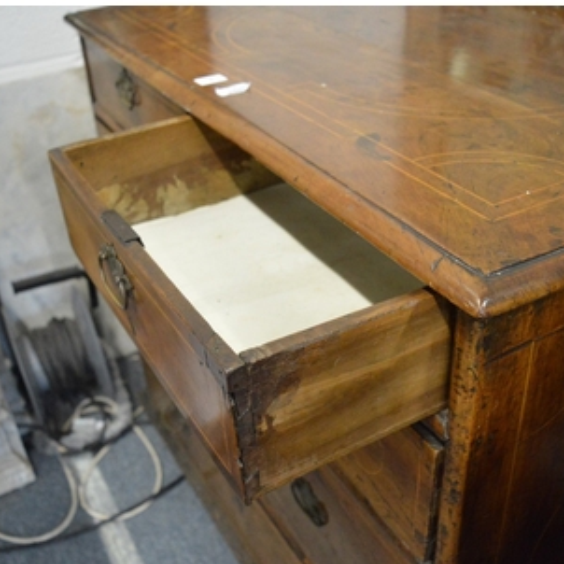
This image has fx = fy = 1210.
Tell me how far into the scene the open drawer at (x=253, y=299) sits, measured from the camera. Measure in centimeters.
133.3 cm.
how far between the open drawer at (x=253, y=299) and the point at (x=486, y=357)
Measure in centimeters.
28.6 cm.
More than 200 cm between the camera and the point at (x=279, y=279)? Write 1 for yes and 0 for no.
0
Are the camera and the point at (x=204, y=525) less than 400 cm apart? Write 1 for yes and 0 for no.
1
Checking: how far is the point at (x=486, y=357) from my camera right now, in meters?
1.166 m.
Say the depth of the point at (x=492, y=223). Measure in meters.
1.166 m.
